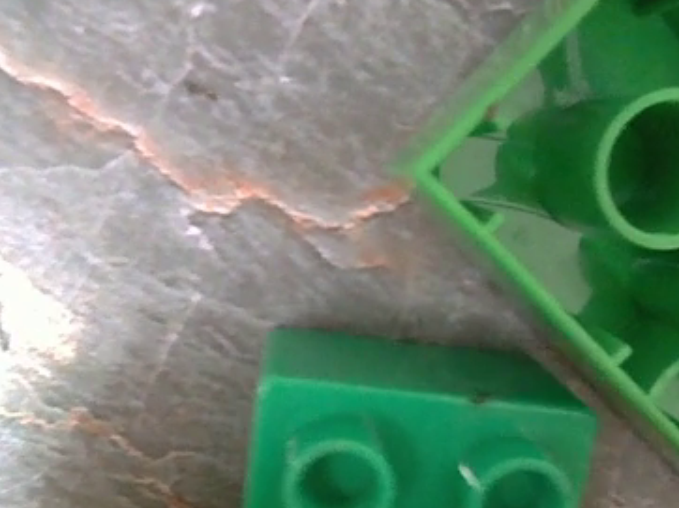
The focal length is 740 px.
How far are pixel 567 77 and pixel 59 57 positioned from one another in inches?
2.06

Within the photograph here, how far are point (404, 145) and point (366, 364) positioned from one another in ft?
0.08

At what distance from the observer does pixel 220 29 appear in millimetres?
78

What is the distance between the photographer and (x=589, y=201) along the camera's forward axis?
6.3 centimetres

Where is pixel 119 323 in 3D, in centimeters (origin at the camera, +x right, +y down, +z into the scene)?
(-2.4, 0.8, 8.1)

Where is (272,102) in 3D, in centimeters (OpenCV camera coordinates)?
(-0.7, -1.6, 7.9)

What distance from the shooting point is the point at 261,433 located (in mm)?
66

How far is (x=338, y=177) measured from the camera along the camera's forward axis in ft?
0.26

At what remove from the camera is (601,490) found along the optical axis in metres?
0.09

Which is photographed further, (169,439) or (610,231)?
(169,439)

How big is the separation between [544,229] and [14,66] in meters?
0.06

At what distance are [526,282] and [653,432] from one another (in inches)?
0.91

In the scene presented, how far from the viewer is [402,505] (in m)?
0.07

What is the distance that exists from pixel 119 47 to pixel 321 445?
0.04 meters

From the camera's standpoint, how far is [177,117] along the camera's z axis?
0.08 m

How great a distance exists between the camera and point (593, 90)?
78 millimetres

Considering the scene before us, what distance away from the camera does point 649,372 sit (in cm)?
6.9

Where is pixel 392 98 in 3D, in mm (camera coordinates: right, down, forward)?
(6, -16, 80)
